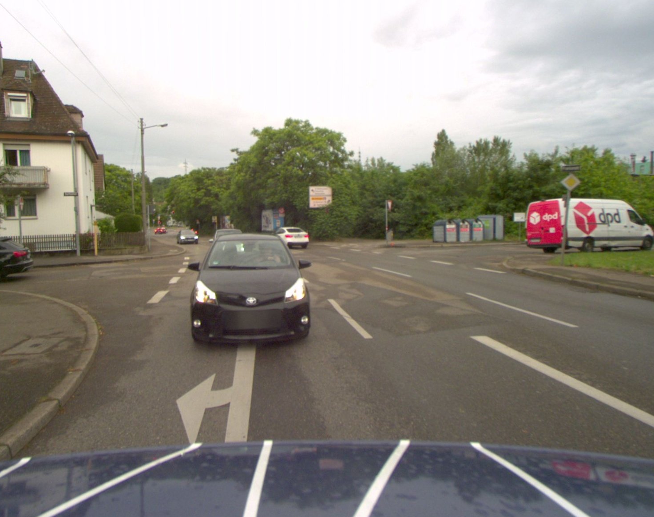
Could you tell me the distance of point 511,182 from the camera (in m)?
36.1

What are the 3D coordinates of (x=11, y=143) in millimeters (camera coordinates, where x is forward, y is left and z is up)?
(19780, 17528, 6352)

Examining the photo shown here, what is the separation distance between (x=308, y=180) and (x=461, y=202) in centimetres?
1547

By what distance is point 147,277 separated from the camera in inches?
522

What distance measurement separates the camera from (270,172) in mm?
36194

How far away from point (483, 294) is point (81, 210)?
21.7 meters

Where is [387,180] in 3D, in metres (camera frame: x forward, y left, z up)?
(47.66, -6.56, 9.12)

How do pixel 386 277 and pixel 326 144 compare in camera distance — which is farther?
pixel 326 144

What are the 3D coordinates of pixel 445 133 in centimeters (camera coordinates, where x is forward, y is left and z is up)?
(5590, -1517, 1669)

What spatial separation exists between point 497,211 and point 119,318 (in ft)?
110

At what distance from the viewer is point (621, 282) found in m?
11.4

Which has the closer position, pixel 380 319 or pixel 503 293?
pixel 380 319

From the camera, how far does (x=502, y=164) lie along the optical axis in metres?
41.1

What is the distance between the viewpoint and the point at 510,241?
31.4 m

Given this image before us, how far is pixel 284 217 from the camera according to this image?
43189mm

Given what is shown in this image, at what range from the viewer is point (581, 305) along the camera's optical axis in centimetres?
934

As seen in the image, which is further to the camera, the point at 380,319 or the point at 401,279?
the point at 401,279

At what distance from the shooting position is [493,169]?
36.2 m

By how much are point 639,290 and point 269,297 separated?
9.35 metres

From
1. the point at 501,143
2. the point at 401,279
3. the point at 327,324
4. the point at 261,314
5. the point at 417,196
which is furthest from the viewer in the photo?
the point at 501,143

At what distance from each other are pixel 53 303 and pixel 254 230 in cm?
4319

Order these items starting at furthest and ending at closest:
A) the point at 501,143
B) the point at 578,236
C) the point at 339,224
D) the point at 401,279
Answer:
the point at 501,143 → the point at 339,224 → the point at 578,236 → the point at 401,279

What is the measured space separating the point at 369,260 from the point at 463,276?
6200 millimetres
